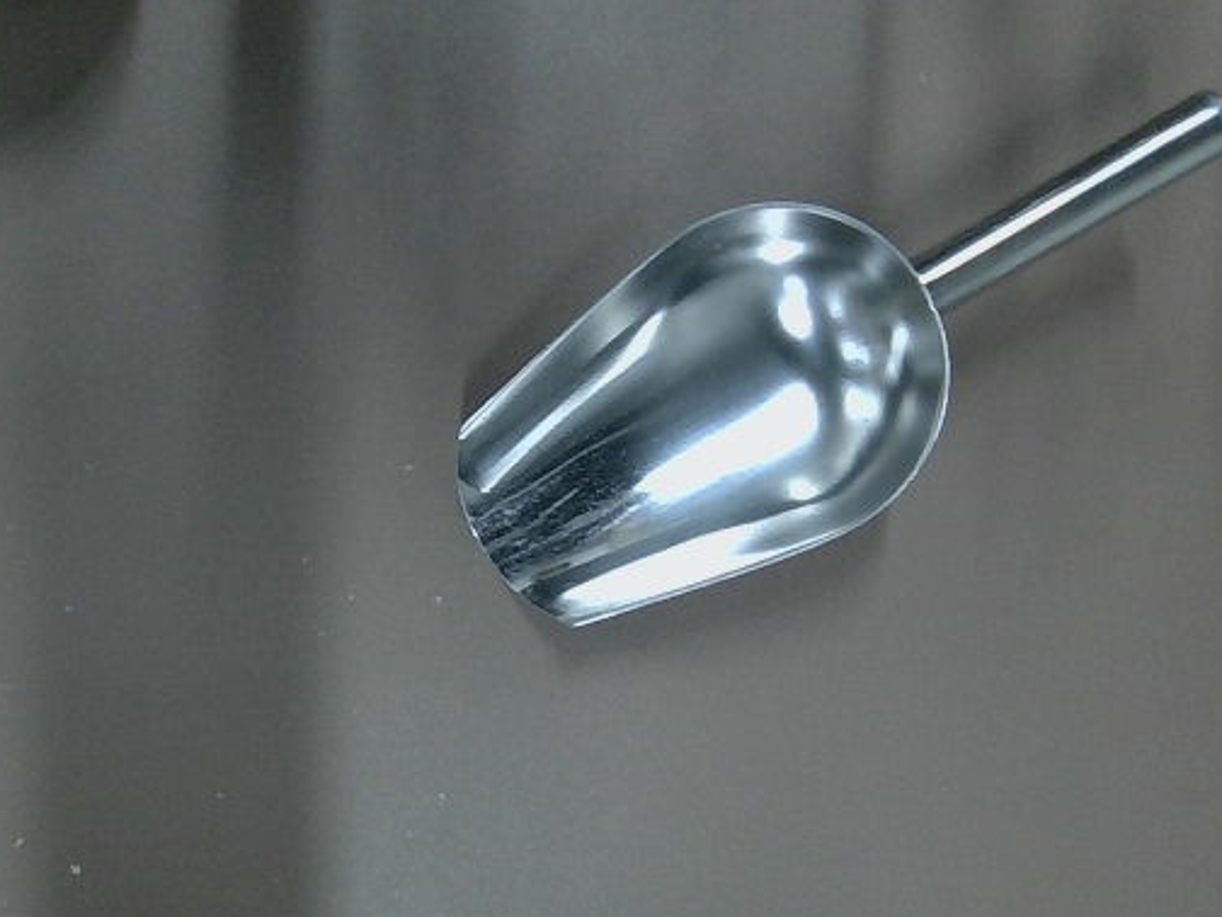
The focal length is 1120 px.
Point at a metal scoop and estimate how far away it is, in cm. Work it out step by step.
Position in the image: (709, 423)
Endpoints: (753, 207), (940, 430)
Size in the image = sqrt((940 - 753)**2 + (430 - 207)**2) = 291 px
Actual size ~ 8.4 cm
Depth = focal length * actual size / size in the image = 1120 * 8.4 / 291 = 32.3 cm
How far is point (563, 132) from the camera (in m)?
0.353
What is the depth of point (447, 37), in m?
0.349
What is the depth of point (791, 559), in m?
0.365
